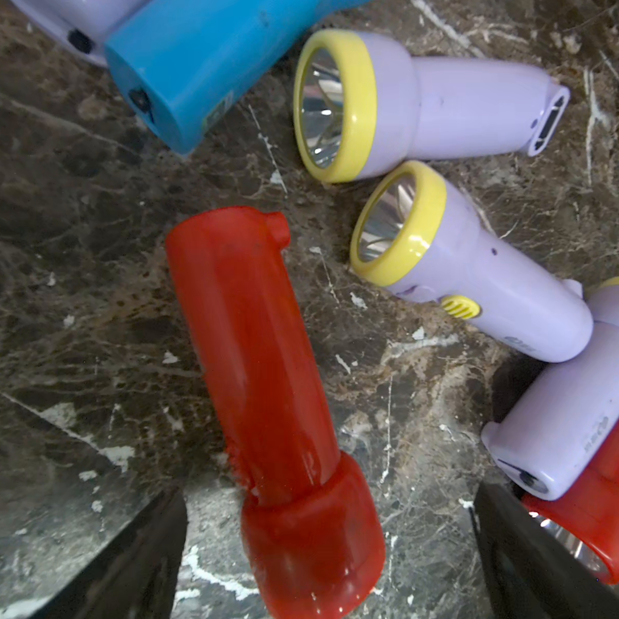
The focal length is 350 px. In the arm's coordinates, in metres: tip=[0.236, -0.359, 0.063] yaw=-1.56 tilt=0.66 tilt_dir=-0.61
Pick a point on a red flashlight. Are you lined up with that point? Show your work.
Red flashlight: at (314, 542)
Going straight down, the gripper lands at: (311, 484)
Offset right in the image ≈ -0.001 m
Offset up in the image ≈ -0.014 m
Image right, in the arm's axes = (cos(yaw), sin(yaw)) = (cos(-1.56), sin(-1.56)) = (0.011, -1.000)
Image up, in the arm's axes = (-sin(yaw), cos(yaw)) = (1.000, 0.011)
Move = offset right * image right + offset up * image up = -0.001 * (0.011, -1.000) + (-0.014) * (1.000, 0.011) = (-0.014, 0.001) m
Goal = tip + move = (0.236, -0.359) + (-0.014, 0.001) = (0.222, -0.358) m
Distance to move = sqrt((-0.014)^2 + 0.001^2) = 0.014 m
Lined up (within 0.02 m)? 0.014 < 0.02, so yes
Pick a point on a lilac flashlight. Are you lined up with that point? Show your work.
Lilac flashlight: at (424, 250)
Going straight down, the gripper lands at: (311, 484)
Offset right in the image ≈ 0.037 m
Offset up in the image ≈ 0.071 m
Image right, in the arm's axes = (cos(yaw), sin(yaw)) = (cos(-1.56), sin(-1.56)) = (0.011, -1.000)
Image up, in the arm's axes = (-sin(yaw), cos(yaw)) = (1.000, 0.011)
Move = offset right * image right + offset up * image up = 0.037 * (0.011, -1.000) + 0.071 * (1.000, 0.011) = (0.071, -0.036) m
Goal = tip + move = (0.236, -0.359) + (0.071, -0.036) = (0.307, -0.395) m
Distance to move = sqrt(0.071^2 + (-0.036)^2) = 0.080 m
Lined up (within 0.02 m)? 0.080 >= 0.02, so no
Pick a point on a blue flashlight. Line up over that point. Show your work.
Blue flashlight: at (190, 52)
Going straight down, the gripper lands at: (311, 484)
Offset right in the image ≈ -0.037 m
Offset up in the image ≈ 0.118 m
Image right, in the arm's axes = (cos(yaw), sin(yaw)) = (cos(-1.56), sin(-1.56)) = (0.011, -1.000)
Image up, in the arm's axes = (-sin(yaw), cos(yaw)) = (1.000, 0.011)
Move = offset right * image right + offset up * image up = -0.037 * (0.011, -1.000) + 0.118 * (1.000, 0.011) = (0.118, 0.038) m
Goal = tip + move = (0.236, -0.359) + (0.118, 0.038) = (0.354, -0.321) m
Distance to move = sqrt(0.118^2 + 0.038^2) = 0.124 m
Already lined up (within 0.02 m)? 0.124 >= 0.02, so no
